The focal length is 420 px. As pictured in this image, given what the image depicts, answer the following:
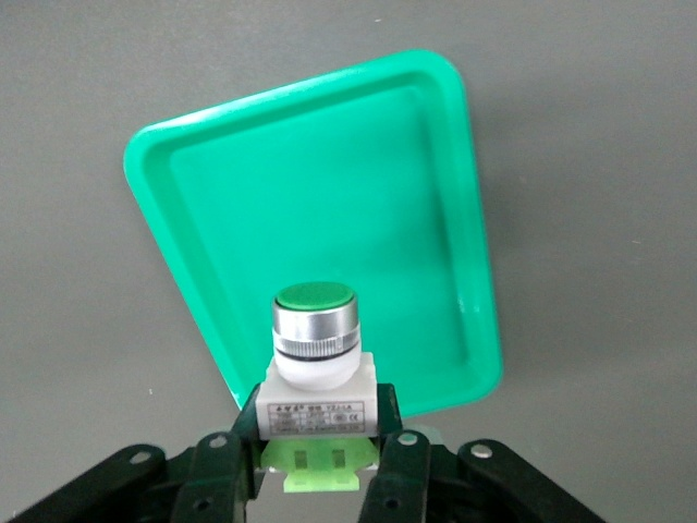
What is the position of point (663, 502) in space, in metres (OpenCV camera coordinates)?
(0.405, 0.307, 0.545)

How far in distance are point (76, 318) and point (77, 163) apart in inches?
6.01

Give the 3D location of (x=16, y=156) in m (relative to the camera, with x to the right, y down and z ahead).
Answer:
(-0.272, -0.089, 0.340)

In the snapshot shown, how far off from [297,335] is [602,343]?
1.374 feet

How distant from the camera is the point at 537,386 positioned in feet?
1.506

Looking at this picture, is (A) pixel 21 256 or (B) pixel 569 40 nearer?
(B) pixel 569 40

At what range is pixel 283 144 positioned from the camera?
1.123 feet

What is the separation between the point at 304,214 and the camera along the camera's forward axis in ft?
1.206

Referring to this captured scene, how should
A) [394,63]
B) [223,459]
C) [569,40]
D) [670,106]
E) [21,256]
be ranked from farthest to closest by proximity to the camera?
[21,256] > [670,106] > [569,40] > [394,63] > [223,459]

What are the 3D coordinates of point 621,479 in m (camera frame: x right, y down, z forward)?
(0.339, 0.269, 0.526)

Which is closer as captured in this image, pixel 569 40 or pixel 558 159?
pixel 569 40

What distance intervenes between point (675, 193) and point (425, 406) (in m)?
0.303

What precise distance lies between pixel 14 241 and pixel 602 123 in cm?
51.5

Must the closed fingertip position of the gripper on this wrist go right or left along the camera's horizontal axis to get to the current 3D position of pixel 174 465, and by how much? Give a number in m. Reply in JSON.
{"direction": "left", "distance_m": 0.038}

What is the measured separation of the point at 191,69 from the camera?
12.54 inches

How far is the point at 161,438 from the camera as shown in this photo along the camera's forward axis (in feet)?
1.548

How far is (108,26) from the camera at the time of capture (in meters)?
0.305

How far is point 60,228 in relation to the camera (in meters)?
0.366

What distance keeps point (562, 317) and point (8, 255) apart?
0.526 m

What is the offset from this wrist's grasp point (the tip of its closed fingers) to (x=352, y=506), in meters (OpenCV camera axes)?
(0.011, 0.241, 0.366)

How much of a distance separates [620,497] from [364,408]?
1.933 feet

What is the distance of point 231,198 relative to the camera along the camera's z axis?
1.179 ft

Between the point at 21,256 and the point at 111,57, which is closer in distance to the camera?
the point at 111,57

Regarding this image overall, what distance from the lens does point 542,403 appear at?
1.541ft

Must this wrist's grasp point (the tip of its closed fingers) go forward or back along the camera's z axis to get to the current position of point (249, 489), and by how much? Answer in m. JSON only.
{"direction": "back", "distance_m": 0.040}

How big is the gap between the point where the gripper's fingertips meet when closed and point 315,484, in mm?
30

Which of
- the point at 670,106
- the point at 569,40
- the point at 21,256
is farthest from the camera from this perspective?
the point at 21,256
